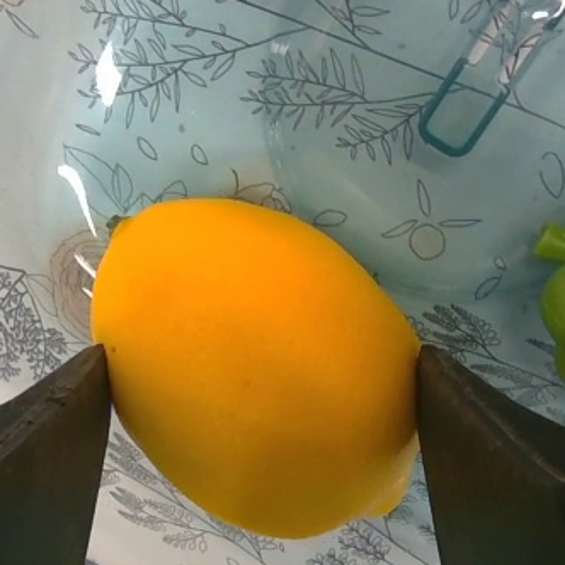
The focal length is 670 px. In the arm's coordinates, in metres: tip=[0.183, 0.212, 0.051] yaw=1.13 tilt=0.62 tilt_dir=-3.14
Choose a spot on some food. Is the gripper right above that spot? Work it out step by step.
Food: at (262, 356)
Going straight down, the gripper lands at: (266, 363)
Gap right in the image: about 0.005 m
Gap up in the image: about 0.010 m
Image right, in the arm's axes = (cos(yaw), sin(yaw)) = (cos(1.13), sin(1.13)) = (0.427, 0.904)
Image up, in the arm's axes = (-sin(yaw), cos(yaw)) = (-0.904, 0.427)
Move = gap right * image right + gap up * image up = 0.005 * (0.427, 0.904) + 0.010 * (-0.904, 0.427) = (-0.007, 0.009) m
New position = tip + move = (0.183, 0.212) + (-0.007, 0.009) = (0.176, 0.221) m
Length of the move = sqrt((-0.007)^2 + 0.009^2) = 0.011 m
Lined up (within 0.02 m)? 0.011 < 0.02, so yes
